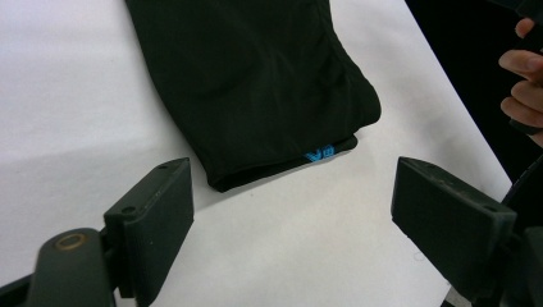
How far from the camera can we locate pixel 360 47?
320 millimetres

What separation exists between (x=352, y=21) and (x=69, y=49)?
301mm

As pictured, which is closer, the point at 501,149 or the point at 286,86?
the point at 286,86

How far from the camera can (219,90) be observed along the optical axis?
0.155 meters

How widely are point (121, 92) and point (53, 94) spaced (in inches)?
1.11

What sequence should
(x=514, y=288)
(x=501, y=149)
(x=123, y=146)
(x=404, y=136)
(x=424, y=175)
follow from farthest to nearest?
(x=501, y=149) > (x=404, y=136) > (x=123, y=146) > (x=424, y=175) > (x=514, y=288)

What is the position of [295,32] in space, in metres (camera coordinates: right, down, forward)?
(0.018, -0.094, 0.216)

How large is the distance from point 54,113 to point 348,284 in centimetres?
19.0

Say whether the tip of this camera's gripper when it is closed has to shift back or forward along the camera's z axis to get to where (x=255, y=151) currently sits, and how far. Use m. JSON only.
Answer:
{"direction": "forward", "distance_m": 0.033}

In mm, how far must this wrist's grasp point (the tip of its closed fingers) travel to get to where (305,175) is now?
84

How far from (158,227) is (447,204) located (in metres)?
0.075

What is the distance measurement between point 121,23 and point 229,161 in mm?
105

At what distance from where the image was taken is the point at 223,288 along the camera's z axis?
13.7 cm

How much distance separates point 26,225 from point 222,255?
82 mm

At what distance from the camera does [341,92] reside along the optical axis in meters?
0.204

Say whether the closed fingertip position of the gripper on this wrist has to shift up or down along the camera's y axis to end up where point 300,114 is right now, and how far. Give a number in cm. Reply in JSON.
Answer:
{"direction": "up", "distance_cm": 3.3}

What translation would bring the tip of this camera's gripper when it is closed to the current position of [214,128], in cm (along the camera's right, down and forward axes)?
(-3.9, -2.0, 2.9)

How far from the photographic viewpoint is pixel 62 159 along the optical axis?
0.389 ft

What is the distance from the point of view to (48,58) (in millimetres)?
129

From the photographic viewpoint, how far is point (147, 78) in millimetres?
155

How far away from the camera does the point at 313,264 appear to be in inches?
6.78

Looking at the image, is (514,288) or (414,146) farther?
(414,146)

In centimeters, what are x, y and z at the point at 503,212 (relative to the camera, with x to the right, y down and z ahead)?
(5.4, 1.4, 6.4)

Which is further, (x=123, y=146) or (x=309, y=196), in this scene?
(x=309, y=196)

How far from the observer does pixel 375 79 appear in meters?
0.313

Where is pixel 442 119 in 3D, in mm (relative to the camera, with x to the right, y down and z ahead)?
(235, -47, 380)

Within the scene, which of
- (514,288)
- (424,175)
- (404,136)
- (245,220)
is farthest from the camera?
(404,136)
